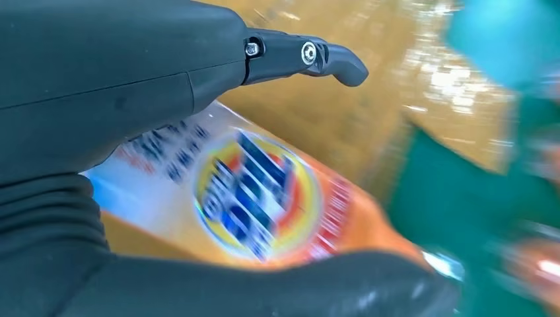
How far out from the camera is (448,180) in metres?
0.219

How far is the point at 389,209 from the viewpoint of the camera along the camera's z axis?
0.202 m

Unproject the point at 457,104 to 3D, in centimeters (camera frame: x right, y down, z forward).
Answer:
(15.0, -4.8, 24.1)

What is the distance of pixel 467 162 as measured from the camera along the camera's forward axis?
22.8 centimetres

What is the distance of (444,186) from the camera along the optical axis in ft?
0.709

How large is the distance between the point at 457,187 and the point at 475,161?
0.103 ft

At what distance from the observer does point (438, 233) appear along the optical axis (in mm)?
203

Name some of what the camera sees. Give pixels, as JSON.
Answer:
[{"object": "label", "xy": [254, 195]}]

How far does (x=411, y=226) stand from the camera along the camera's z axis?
20.0 cm

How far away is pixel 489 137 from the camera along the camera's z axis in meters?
0.240

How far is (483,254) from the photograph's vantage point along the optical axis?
205 mm

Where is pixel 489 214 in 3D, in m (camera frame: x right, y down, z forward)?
(0.160, 0.041, 0.217)
